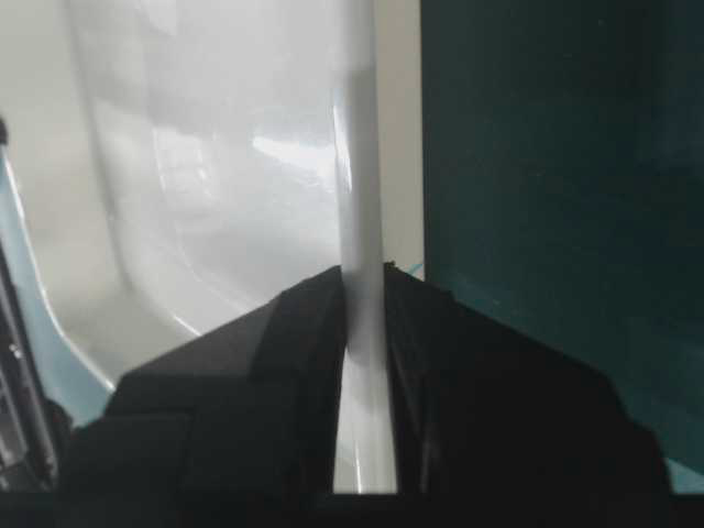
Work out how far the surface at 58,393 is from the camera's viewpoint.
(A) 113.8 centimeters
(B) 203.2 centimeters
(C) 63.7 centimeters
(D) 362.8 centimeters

C

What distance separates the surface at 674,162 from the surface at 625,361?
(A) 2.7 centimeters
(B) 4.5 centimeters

B

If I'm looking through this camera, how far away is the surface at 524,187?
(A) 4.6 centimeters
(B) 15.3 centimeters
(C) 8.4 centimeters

B

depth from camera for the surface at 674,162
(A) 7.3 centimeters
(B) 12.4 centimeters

B

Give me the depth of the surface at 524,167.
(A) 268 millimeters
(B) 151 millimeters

B

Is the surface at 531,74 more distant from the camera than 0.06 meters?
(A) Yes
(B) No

A

